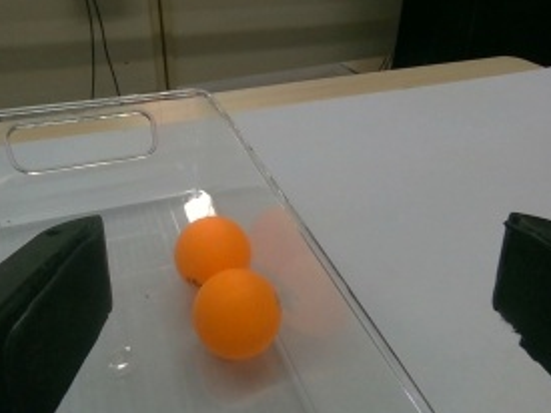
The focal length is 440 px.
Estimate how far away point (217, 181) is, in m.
0.323
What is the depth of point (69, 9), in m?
1.274
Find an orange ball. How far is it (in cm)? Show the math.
Location: (235, 301)
Edge pixels: (216, 354), (256, 275)
Size in the image = √((256 - 216)² + (354 - 275)²) = 89 px
Real size ≈ 3.7 cm
Depth = focal length × real size / size in the image = 440 × 3.7 / 89 = 18.3 cm
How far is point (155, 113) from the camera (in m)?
0.269
